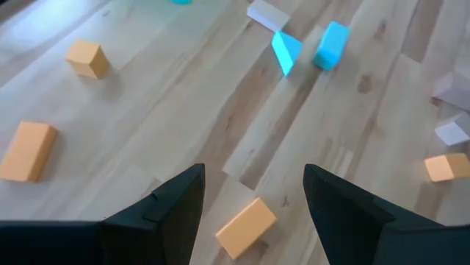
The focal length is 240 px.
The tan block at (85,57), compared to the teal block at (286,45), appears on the left side in the image.
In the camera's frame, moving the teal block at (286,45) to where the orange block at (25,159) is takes 281 mm left, 144 mm down and 79 mm back.
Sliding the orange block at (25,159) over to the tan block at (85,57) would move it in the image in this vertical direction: up.
